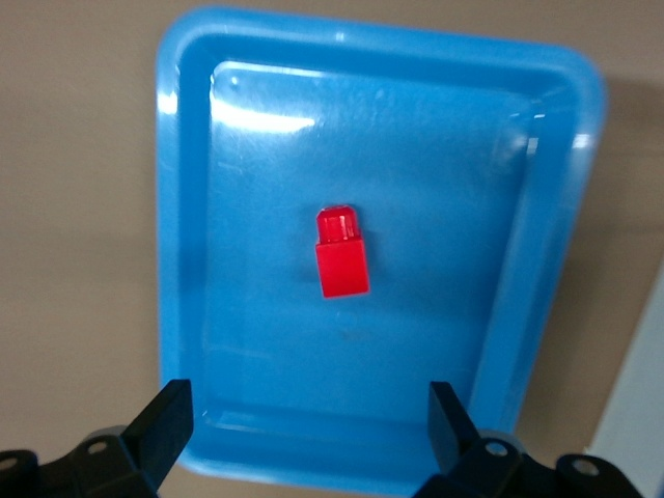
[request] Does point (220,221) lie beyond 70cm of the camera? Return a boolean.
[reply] false
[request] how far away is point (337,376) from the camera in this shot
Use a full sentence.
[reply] From the viewpoint of this photo, point (337,376) is 32.1cm away.
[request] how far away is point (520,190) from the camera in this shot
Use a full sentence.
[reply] The camera is separated from point (520,190) by 27.4cm.
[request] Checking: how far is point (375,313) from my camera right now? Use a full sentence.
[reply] Point (375,313) is at a depth of 30.5cm.
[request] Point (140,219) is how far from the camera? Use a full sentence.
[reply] From the viewpoint of this photo, point (140,219) is 28.8cm away.
